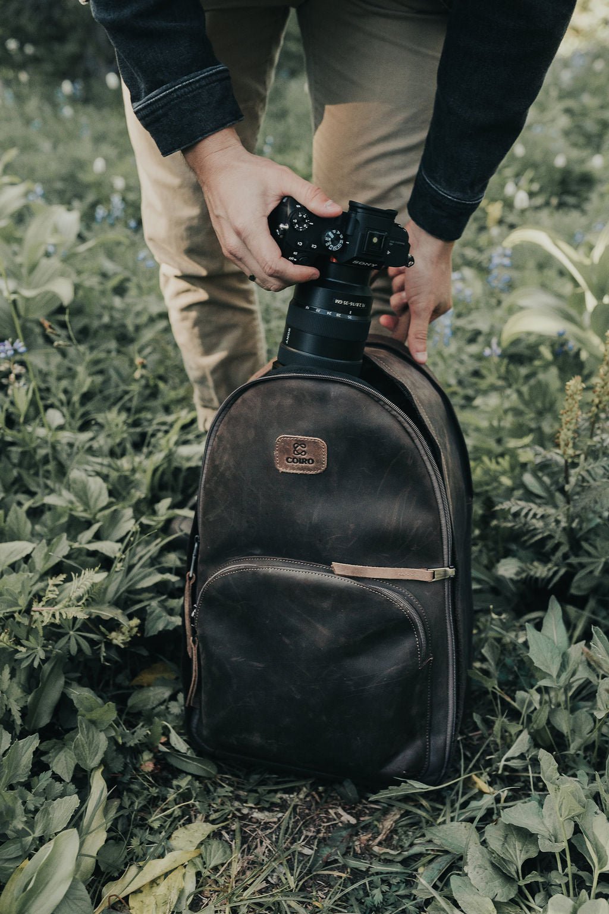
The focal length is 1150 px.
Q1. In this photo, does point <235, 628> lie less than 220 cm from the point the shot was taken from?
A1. yep

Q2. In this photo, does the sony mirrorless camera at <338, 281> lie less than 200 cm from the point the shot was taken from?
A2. yep

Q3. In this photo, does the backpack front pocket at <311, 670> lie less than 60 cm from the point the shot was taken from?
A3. nope

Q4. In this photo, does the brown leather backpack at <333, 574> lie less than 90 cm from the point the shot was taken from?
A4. nope

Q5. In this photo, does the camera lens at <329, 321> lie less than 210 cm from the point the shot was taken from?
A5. yep

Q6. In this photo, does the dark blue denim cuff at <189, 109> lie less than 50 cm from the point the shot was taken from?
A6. nope

